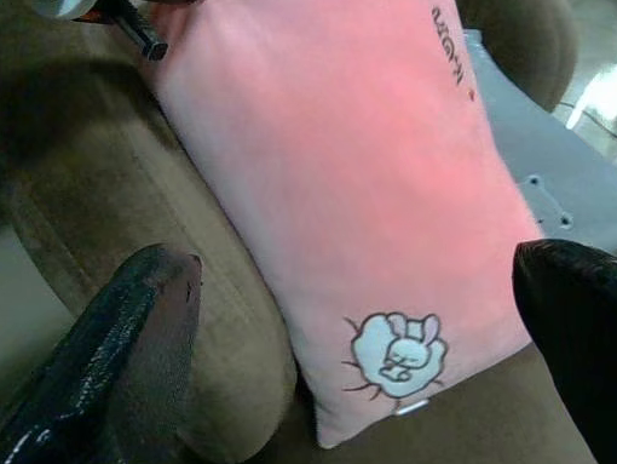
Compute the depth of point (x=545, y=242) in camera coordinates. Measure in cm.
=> 9.5 centimeters, roughly.
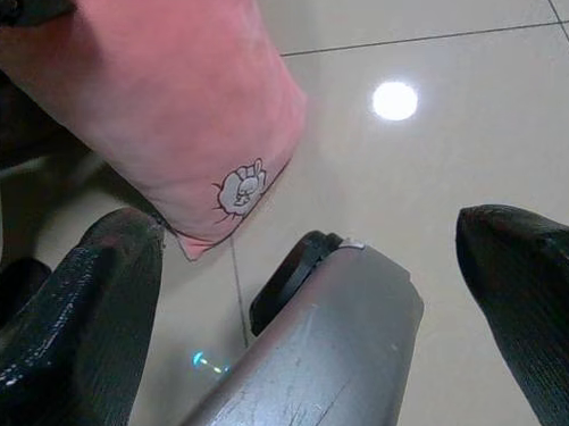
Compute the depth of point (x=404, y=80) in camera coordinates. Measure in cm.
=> 63.9 centimeters, roughly.
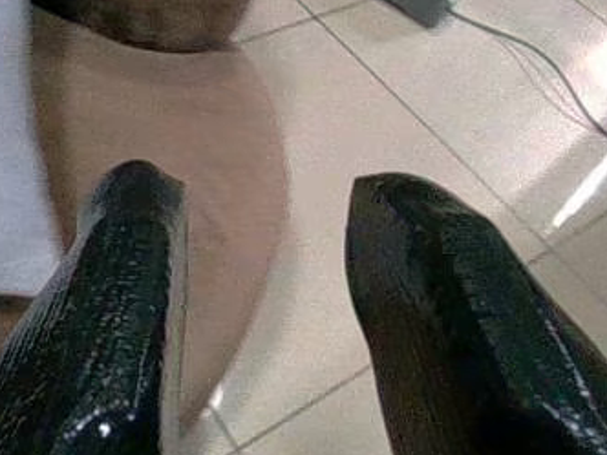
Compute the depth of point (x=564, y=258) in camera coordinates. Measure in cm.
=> 106.6 centimeters, roughly.
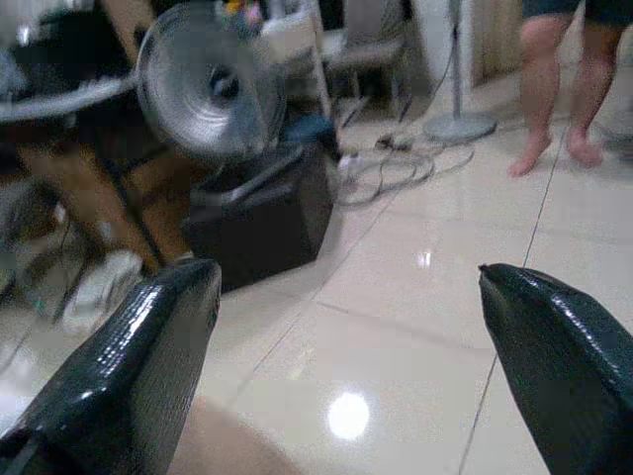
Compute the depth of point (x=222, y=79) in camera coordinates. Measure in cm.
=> 112.2 centimeters, roughly.
